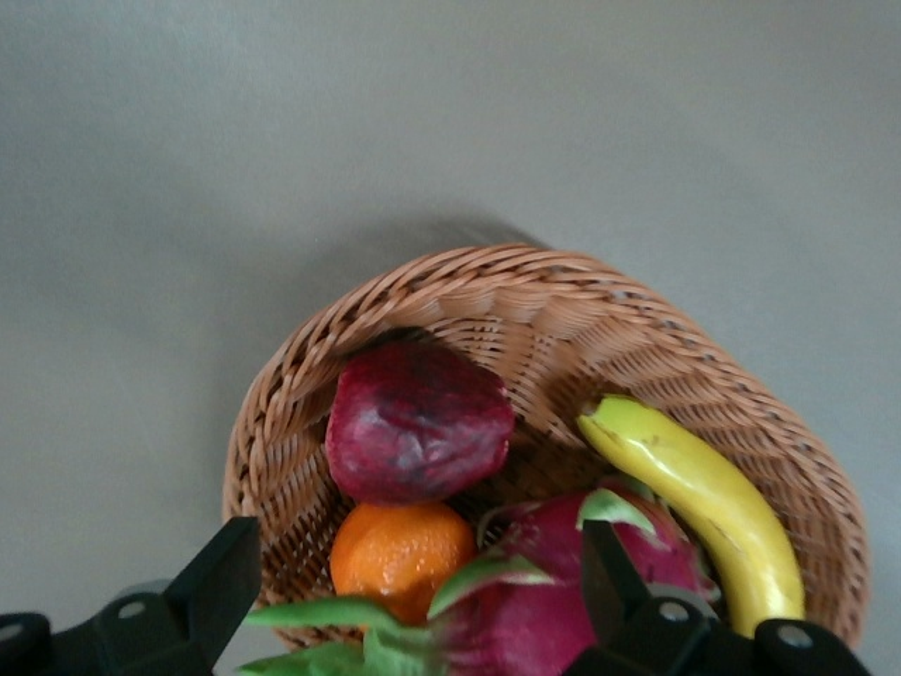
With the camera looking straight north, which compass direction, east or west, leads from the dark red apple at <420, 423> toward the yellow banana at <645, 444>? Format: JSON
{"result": "east"}
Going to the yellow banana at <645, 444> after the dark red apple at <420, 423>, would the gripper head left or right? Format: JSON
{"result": "right"}
